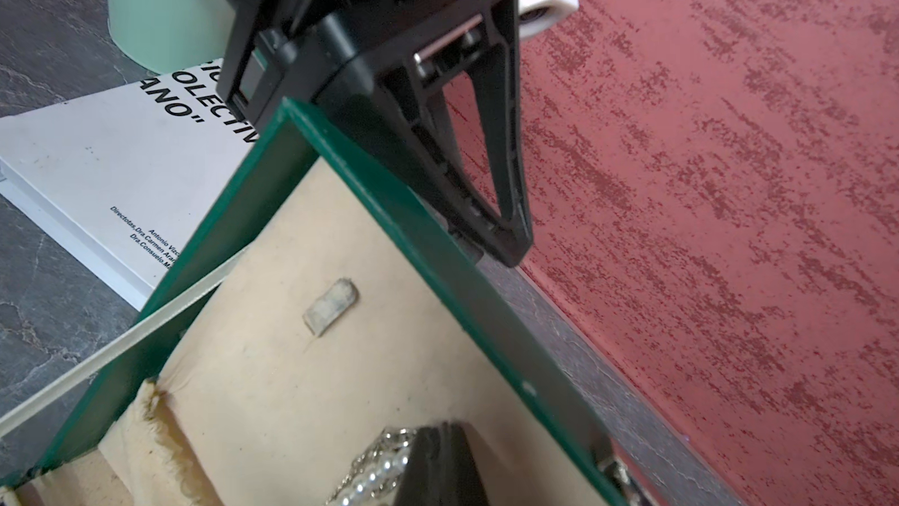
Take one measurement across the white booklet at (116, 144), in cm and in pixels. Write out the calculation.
Real size ~ 13.1 cm
Edge pixels: (44, 230), (180, 70)
Size in the image = sqrt((180 - 44)**2 + (230 - 70)**2) = 210 px
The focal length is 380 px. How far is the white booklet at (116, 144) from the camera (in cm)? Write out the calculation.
Depth = focal length * real size / size in the image = 380 * 13.1 / 210 = 23.7 cm
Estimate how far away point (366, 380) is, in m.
0.105
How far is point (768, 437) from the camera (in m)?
0.406
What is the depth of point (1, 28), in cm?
27.4
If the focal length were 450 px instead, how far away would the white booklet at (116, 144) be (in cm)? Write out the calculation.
Depth = focal length * real size / size in the image = 450 * 13.1 / 210 = 28.1 cm
